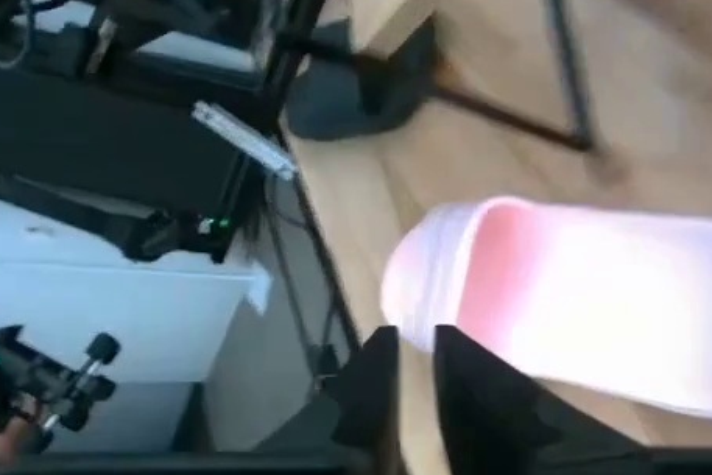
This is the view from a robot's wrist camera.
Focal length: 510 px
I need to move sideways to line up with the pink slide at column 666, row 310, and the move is 4.9 in to the right.
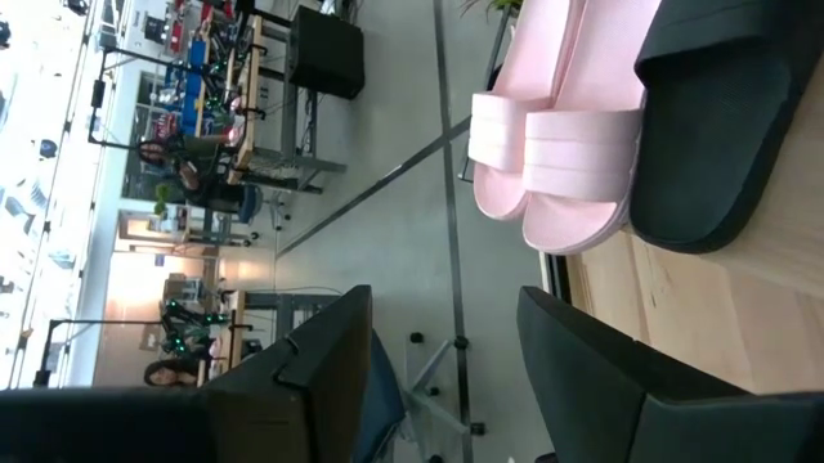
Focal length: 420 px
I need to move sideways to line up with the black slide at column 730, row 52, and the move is 7.0 in to the right.
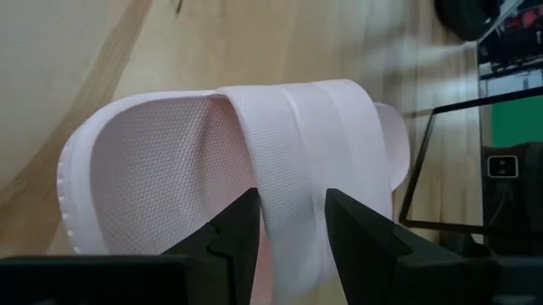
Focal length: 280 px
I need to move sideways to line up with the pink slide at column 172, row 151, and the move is 2.0 in to the left.
